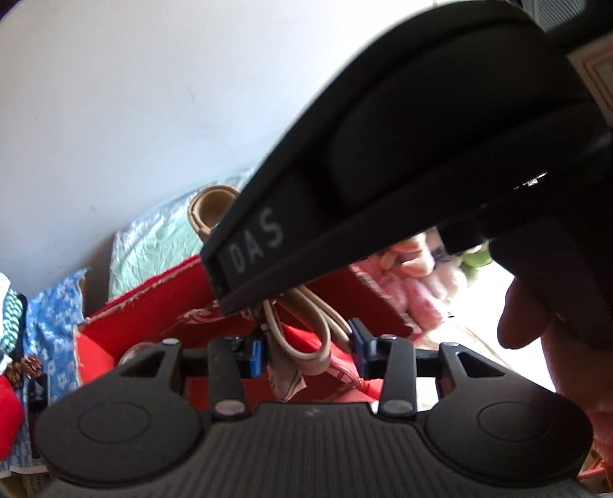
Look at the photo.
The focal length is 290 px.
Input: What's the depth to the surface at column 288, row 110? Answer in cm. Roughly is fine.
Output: Roughly 59 cm from the viewpoint.
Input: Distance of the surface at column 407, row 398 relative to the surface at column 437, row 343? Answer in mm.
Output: About 302 mm apart.
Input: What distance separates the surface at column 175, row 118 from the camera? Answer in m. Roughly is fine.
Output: 0.48 m from the camera.
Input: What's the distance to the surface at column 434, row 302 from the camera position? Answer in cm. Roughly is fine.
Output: 33 cm from the camera.
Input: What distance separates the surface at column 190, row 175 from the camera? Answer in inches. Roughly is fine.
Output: Looks like 23 in.
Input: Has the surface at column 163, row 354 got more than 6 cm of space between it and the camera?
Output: Yes
